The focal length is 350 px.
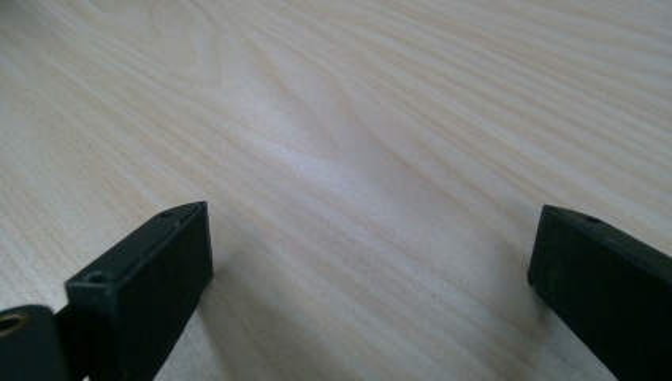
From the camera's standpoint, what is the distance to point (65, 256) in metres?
0.101

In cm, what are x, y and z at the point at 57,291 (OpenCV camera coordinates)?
(-7.8, 2.8, 9.6)

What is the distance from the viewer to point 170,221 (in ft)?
0.229

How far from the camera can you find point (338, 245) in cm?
10.2

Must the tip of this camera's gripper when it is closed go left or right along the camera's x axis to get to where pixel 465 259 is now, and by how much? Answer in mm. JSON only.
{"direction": "right", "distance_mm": 29}

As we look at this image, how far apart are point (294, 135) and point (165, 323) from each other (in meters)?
0.074

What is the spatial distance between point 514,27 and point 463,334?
0.129m

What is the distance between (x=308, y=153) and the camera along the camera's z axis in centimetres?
11.7

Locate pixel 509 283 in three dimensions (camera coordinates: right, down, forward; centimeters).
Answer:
(4.9, 2.6, 9.7)

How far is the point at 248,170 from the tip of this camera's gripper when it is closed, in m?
0.040

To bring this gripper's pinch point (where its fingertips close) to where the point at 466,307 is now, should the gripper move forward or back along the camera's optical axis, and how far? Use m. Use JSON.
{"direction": "back", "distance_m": 0.018}

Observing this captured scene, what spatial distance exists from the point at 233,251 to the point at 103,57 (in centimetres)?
10.4

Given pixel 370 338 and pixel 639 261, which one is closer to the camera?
pixel 639 261

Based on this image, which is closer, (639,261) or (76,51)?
(639,261)

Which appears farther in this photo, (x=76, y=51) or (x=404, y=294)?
(x=76, y=51)

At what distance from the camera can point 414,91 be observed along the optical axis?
0.131 metres

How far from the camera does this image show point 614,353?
0.213ft

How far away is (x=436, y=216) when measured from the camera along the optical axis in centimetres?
10.7

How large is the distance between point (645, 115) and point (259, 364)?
6.13 inches

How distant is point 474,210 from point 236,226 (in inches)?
2.91

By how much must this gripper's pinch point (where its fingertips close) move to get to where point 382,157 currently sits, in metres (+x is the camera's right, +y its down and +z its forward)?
(0.007, -0.017, 0.004)

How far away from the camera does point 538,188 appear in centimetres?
11.1

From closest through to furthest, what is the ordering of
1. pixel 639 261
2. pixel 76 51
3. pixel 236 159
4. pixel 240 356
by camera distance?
1. pixel 639 261
2. pixel 240 356
3. pixel 236 159
4. pixel 76 51

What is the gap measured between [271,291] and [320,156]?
0.047 m

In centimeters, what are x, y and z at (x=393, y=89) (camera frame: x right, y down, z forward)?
(2.2, -3.8, 13.1)

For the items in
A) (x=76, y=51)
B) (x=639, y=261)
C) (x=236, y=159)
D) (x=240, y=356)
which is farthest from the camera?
(x=76, y=51)

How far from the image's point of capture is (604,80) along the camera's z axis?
0.133 meters
